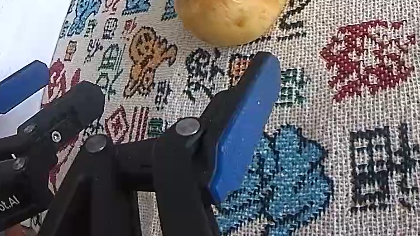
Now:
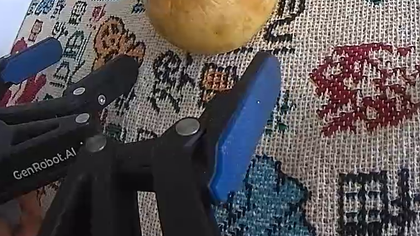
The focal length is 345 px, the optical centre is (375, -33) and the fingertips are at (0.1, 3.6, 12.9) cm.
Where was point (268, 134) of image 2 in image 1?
[289, 106]
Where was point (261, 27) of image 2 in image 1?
[276, 17]
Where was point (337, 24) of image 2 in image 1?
[339, 8]
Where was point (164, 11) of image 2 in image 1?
[194, 12]
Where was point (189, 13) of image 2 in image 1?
[216, 10]
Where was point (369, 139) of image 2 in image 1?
[372, 100]
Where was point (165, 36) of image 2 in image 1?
[197, 34]
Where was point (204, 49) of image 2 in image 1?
[230, 41]
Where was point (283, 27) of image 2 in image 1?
[294, 16]
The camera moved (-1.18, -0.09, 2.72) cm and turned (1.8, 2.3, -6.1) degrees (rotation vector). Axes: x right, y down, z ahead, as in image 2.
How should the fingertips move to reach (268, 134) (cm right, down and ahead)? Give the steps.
Same point in image 1: (289, 106)
Lens distortion: too large to triangulate
Depth by eye ≈ 12.7 cm
Right of the camera ≈ -4.5 cm
Down from the camera ≈ 7.0 cm
Offset = (right, down, depth) - fingertips = (-4.5, 7.0, 12.7) - (0.1, 3.6, 12.9) = (-4.6, 3.4, -0.2) cm
Between the fingers? no
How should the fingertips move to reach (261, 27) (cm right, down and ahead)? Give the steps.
Same point in image 1: (276, 17)
Lens distortion: too large to triangulate
Depth by eye ≈ 14.9 cm
Right of the camera ≈ -5.2 cm
Down from the camera ≈ 2.7 cm
Offset = (right, down, depth) - fingertips = (-5.2, 2.7, 14.9) - (0.1, 3.6, 12.9) = (-5.3, -0.9, 2.0) cm
Between the fingers? no
